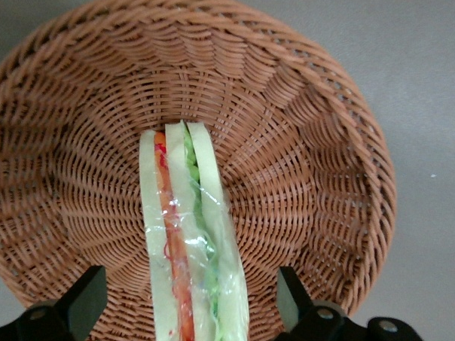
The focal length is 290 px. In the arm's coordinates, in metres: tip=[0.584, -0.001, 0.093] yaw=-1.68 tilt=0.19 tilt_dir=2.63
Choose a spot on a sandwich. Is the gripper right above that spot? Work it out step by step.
Sandwich: at (187, 248)
Where the gripper would land: (194, 270)
Error right in the picture ≈ -0.004 m
Error up in the picture ≈ 0.011 m
Picture right, in the arm's axes = (cos(yaw), sin(yaw)) = (cos(-1.68), sin(-1.68)) = (-0.109, -0.994)
Picture up, in the arm's axes = (-sin(yaw), cos(yaw)) = (0.994, -0.109)
Move = error right × picture right + error up × picture up = -0.004 × (-0.109, -0.994) + 0.011 × (0.994, -0.109) = (0.011, 0.003) m
New position = tip + move = (0.584, -0.001) + (0.011, 0.003) = (0.595, 0.002) m
Length of the move = √(0.011² + 0.003²) = 0.011 m
Lined up (within 0.02 m)? 0.011 < 0.02, so yes
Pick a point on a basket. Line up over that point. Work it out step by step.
Basket: at (304, 142)
Where the gripper would land: (194, 270)
Error right in the picture ≈ 0.073 m
Error up in the picture ≈ 0.055 m
Picture right, in the arm's axes = (cos(yaw), sin(yaw)) = (cos(-1.68), sin(-1.68)) = (-0.109, -0.994)
Picture up, in the arm's axes = (-sin(yaw), cos(yaw)) = (0.994, -0.109)
Move = error right × picture right + error up × picture up = 0.073 × (-0.109, -0.994) + 0.055 × (0.994, -0.109) = (0.047, -0.079) m
New position = tip + move = (0.584, -0.001) + (0.047, -0.079) = (0.631, -0.080) m
Length of the move = √(0.047² + (-0.079)²) = 0.092 m
Lined up to begin with (within 0.02 m)? 0.092 ≥ 0.02, so no
